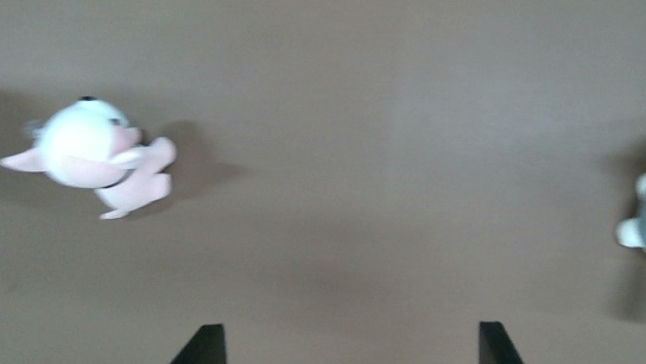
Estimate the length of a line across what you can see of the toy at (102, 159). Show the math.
True size ≈ 19.0 cm
Endpoints: (42, 127), (167, 194)
Size in pixels = √((167 - 42)² + (194 - 127)²) = 142 px
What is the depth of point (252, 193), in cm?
69.9
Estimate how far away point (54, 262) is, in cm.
72.8
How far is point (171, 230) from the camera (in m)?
0.711
